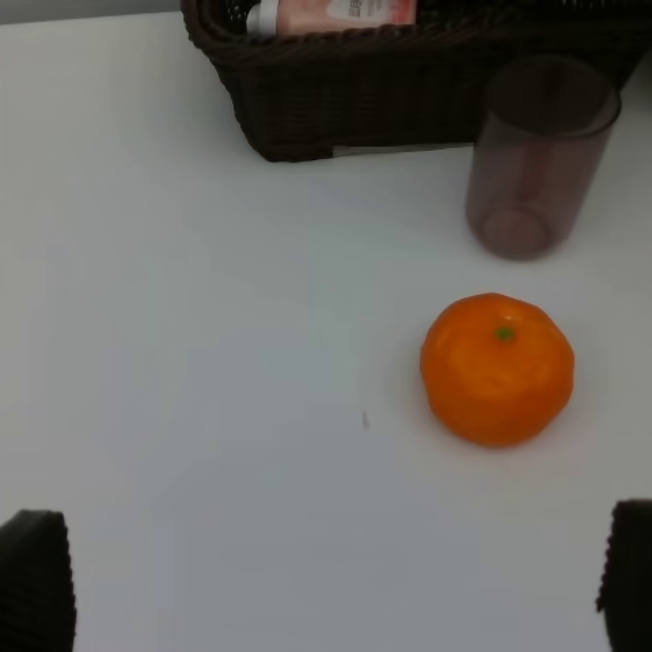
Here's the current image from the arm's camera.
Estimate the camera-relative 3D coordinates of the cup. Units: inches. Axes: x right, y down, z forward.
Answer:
(4.8, -3.4, 16.9)
